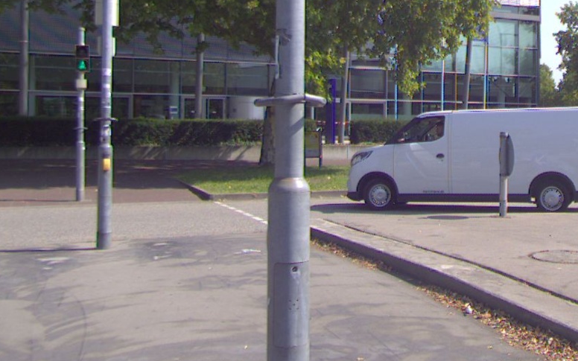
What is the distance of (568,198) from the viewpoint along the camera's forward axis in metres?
12.4

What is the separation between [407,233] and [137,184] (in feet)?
37.5

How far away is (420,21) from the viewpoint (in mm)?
20919

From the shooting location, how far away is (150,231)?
10.5m

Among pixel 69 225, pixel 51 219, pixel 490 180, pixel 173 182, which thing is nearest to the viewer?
pixel 69 225

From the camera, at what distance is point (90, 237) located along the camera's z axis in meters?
9.88

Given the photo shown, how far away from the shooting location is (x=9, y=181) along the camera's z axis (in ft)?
63.5

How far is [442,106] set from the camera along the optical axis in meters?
13.4

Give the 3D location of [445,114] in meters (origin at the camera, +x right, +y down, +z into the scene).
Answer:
(3.16, -1.26, 14.49)

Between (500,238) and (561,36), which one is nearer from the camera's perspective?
(500,238)

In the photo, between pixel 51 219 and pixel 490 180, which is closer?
pixel 51 219

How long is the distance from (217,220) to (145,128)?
792 inches

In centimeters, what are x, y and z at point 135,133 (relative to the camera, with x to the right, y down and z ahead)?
(-599, -185, 3105)

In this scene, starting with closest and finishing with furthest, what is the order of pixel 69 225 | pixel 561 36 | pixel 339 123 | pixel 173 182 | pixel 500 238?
pixel 500 238, pixel 69 225, pixel 173 182, pixel 339 123, pixel 561 36

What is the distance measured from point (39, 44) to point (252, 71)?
14536 mm

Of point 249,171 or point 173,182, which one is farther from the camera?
point 249,171

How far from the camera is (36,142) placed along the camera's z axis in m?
29.6

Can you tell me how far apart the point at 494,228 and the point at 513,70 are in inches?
1761

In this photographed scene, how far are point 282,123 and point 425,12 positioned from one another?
18.5 metres

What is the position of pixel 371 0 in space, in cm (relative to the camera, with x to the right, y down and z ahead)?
(231, -490, 2044)

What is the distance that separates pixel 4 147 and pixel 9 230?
1933 centimetres

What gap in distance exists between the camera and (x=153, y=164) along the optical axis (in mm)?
25305

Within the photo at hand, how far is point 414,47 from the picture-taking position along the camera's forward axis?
2104cm
